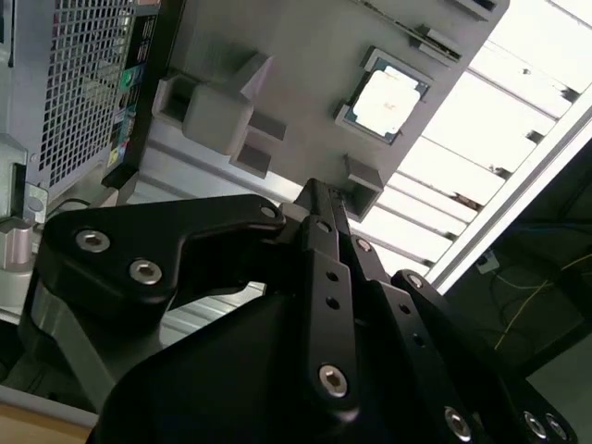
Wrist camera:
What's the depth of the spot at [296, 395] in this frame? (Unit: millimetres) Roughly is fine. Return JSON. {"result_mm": 61}
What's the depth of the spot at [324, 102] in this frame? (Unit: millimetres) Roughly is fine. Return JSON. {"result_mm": 307}
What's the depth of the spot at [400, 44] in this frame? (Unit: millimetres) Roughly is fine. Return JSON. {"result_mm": 281}
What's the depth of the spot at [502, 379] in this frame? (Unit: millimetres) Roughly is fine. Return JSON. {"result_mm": 86}
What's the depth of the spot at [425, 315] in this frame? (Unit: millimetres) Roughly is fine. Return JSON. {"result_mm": 105}
